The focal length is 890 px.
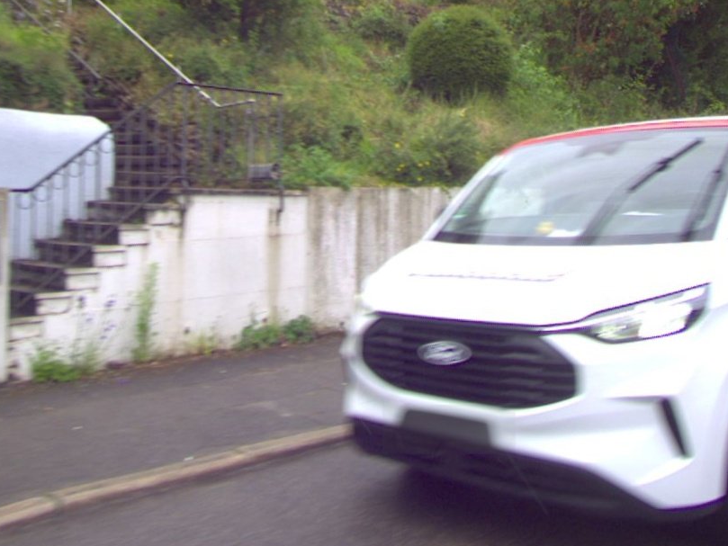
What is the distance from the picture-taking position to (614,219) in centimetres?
467

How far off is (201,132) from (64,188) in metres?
1.45

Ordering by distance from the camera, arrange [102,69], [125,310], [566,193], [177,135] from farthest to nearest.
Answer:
[102,69], [177,135], [125,310], [566,193]

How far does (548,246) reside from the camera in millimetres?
4607

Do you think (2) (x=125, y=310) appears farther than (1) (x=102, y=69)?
No

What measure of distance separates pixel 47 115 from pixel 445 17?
642 centimetres

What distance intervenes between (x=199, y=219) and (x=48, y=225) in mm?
1455

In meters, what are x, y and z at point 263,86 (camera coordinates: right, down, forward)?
(-1.16, -2.05, 10.01)

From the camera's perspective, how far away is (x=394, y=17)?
14.6 m

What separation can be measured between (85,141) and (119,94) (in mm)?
2458

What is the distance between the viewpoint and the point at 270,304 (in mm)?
8516

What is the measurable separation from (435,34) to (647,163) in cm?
686

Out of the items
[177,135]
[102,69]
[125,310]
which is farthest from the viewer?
[102,69]

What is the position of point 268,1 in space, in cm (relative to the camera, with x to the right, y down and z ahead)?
(-119, -325, 1082)

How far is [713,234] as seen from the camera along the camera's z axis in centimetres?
426

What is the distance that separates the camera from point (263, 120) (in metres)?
9.36

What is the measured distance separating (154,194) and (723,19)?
15925 mm

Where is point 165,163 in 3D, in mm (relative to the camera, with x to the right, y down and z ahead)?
(-2201, -1153, 9614)

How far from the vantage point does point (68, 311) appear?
23.0 ft

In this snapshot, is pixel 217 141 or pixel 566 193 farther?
pixel 217 141

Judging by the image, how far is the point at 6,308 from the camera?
6.54 metres

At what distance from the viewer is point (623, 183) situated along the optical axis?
6228mm

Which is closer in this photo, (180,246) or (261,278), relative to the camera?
(180,246)
